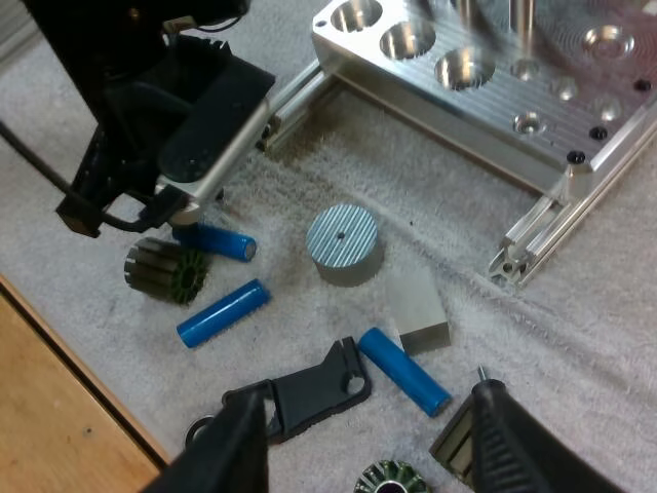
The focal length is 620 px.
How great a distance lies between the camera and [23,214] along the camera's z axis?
21.03 inches

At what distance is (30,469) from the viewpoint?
420 millimetres

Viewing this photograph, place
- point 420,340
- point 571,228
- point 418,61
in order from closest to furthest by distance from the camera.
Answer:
point 420,340 < point 571,228 < point 418,61

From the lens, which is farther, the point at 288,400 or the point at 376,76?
the point at 376,76

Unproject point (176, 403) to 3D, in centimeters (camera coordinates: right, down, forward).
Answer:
(-10.7, 9.8, 41.8)

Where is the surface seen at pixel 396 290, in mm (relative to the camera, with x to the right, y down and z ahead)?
(37, 21, 380)

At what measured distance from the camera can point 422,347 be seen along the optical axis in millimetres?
390

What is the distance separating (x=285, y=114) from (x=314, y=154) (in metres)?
0.038

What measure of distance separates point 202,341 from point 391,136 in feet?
0.695

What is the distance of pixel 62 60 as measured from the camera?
0.315m

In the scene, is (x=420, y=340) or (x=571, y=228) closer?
(x=420, y=340)

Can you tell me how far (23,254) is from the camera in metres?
0.512

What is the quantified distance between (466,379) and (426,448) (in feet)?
0.158

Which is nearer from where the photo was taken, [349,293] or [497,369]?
[497,369]

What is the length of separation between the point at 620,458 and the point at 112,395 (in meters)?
0.322

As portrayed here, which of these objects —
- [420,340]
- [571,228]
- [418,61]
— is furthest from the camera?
[418,61]

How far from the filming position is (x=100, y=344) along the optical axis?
0.454m

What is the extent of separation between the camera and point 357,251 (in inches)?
16.19

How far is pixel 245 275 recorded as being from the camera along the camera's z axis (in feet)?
1.493

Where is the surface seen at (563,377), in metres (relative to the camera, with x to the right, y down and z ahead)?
(0.134, 0.071, 0.371)

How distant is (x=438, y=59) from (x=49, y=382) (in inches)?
14.07

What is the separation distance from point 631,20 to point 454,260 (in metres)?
0.196

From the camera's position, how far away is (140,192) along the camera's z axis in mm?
370
